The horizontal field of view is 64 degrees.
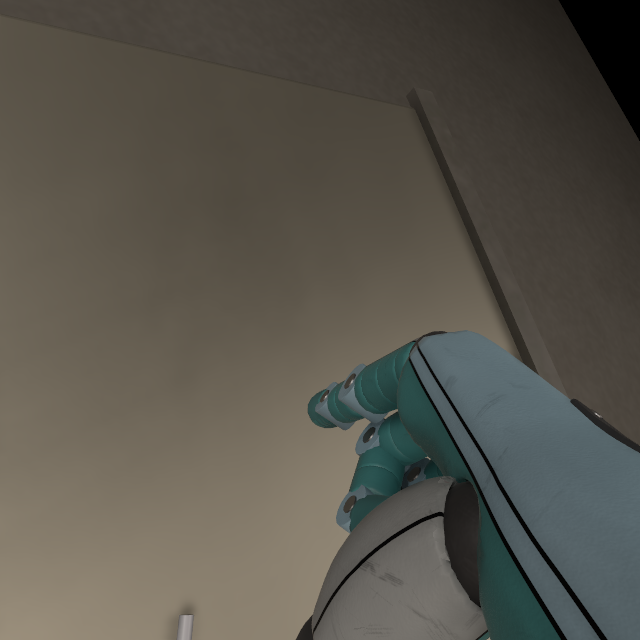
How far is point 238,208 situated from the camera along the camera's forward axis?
0.527 m

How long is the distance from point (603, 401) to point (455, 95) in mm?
1638

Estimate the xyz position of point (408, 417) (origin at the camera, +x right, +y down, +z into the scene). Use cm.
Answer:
(2.1, 2.4, 12.4)

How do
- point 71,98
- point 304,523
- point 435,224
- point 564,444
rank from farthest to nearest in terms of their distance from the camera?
point 435,224 → point 71,98 → point 304,523 → point 564,444

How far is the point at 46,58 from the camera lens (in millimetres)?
483

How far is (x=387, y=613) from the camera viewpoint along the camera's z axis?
92 mm

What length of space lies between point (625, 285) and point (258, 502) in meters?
2.860

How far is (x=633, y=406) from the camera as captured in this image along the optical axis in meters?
2.265

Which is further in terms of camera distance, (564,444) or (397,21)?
(397,21)

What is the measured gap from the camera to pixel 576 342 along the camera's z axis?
2242 millimetres

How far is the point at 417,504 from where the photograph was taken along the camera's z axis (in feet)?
0.313

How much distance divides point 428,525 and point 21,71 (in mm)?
539

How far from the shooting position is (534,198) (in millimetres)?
2590

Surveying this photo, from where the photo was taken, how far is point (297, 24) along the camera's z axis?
84.66 inches

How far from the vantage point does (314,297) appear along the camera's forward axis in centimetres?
53.0

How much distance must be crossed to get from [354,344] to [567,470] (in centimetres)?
45.2

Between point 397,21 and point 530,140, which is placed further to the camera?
point 530,140

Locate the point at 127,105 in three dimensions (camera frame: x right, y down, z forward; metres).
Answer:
(-0.191, -0.213, 0.508)

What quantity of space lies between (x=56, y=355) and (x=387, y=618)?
35.7 cm

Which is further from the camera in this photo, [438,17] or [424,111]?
[438,17]

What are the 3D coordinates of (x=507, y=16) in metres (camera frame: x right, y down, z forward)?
(1.269, -2.053, 3.459)

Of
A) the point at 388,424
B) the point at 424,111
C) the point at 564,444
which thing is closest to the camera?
the point at 564,444

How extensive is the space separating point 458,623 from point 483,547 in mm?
17
